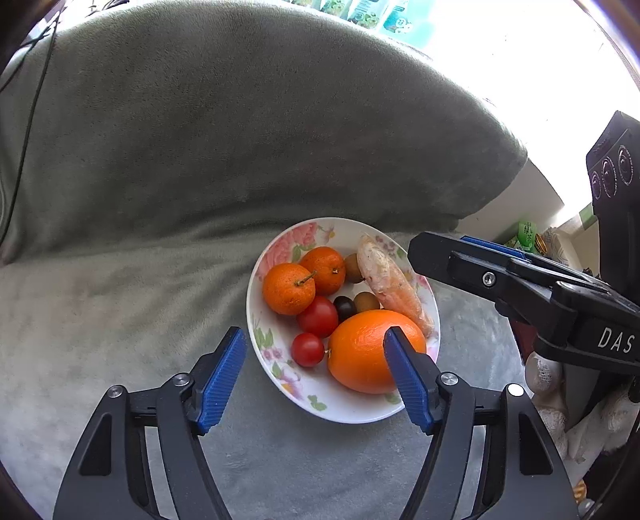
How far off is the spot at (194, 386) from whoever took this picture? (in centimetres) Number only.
6.9

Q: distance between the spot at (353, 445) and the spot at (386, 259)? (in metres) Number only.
0.158

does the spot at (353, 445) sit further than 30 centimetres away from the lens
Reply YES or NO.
NO

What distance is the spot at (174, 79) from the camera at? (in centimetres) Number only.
9.8

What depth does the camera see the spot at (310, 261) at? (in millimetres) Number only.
195

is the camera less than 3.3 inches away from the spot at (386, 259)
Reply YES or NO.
NO

